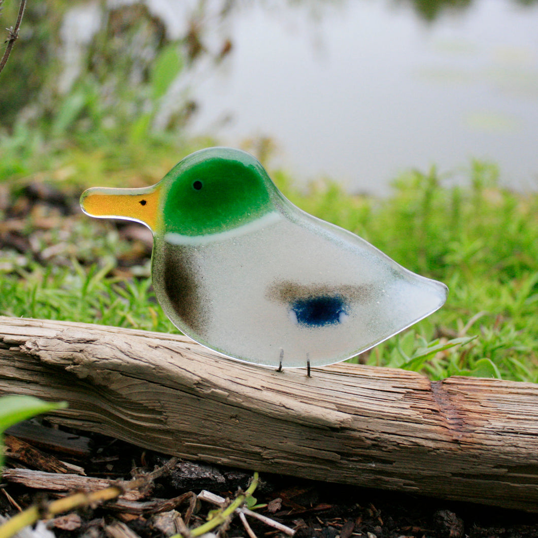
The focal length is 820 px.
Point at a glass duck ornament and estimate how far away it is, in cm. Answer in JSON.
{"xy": [263, 266], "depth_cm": 39.8}
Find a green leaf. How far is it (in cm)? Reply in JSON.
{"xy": [432, 351], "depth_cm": 43.3}
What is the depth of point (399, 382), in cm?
41.3
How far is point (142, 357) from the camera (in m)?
0.392
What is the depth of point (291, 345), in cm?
39.8
